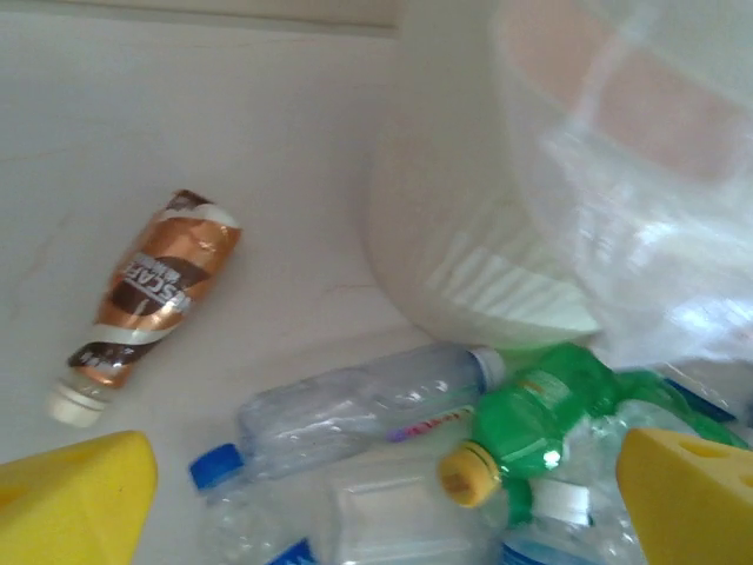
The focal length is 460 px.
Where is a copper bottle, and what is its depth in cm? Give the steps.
Position in the image: (153, 294)
Edge pixels: (65, 422), (214, 203)
Apparent span = sqrt((214 - 65)^2 + (422 - 203)^2) = 265 px
Real span ≈ 17.2 cm
Distance = focal length * real span / apparent span = 460 * 17.2 / 265 = 29.9 cm
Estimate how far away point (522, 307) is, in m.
0.261
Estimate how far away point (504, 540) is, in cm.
27.7
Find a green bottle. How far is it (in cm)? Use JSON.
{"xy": [530, 430], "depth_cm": 27.1}
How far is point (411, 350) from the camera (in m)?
0.324
